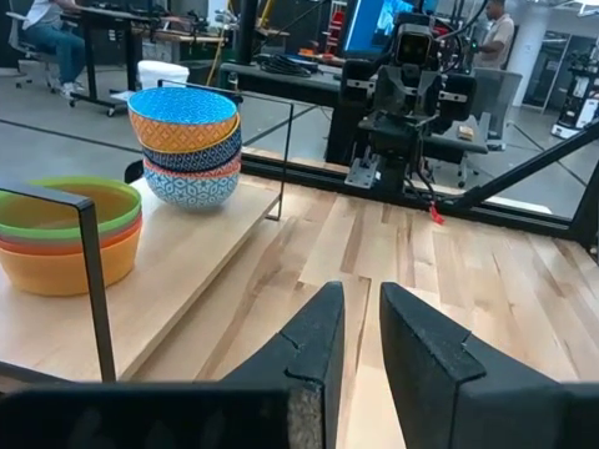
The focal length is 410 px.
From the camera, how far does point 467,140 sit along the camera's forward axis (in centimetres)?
107.1

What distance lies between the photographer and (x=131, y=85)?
4487mm

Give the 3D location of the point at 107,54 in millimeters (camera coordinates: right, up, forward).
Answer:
(-2058, 1836, 4486)

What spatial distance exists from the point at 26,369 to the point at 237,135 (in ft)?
1.02

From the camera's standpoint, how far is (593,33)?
13.026ft

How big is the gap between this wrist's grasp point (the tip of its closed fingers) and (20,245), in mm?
298

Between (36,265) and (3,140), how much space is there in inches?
145.19

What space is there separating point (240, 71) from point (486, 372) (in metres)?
1.22

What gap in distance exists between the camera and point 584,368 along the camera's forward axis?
398 mm

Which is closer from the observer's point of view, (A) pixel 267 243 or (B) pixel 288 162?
(A) pixel 267 243

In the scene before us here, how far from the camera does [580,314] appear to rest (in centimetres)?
48.9

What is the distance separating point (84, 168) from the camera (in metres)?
2.98

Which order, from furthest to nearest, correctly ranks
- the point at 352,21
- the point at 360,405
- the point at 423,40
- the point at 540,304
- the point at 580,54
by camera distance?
the point at 580,54, the point at 352,21, the point at 423,40, the point at 540,304, the point at 360,405

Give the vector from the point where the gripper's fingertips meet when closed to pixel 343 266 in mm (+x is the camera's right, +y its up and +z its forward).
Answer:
(42, -35, 423)

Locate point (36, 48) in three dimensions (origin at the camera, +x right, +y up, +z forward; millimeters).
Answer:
(-2744, 1850, 4401)

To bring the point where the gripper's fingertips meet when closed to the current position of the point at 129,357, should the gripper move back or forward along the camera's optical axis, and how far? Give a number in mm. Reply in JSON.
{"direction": "forward", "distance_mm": 188}

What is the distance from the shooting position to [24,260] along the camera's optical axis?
12.28 inches

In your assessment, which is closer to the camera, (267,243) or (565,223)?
(267,243)

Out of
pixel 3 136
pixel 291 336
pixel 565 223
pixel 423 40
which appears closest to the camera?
pixel 291 336

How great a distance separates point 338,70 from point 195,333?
3.798 feet

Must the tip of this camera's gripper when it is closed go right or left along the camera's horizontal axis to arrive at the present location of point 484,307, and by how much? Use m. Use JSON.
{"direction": "right", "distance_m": 0.210}

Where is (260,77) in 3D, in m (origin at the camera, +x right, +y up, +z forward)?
(-0.110, 0.416, 1.160)

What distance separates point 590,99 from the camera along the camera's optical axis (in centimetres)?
407.7

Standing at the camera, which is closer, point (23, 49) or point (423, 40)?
point (423, 40)

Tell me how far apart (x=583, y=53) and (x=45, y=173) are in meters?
5.07

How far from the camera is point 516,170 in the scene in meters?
0.69

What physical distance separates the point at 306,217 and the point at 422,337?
58.2cm
